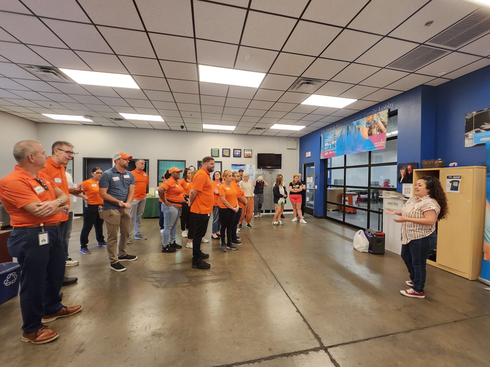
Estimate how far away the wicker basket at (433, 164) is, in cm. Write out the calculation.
Edge pixels: (421, 162), (443, 161)
Real size ≈ 38.1 cm
Apparent size = sqrt((443 - 421)^2 + (162 - 161)^2) = 22 px
Focal length ≈ 200 px
Depth = focal length * real size / apparent size = 200 * 38.1 / 22 = 346.4 cm
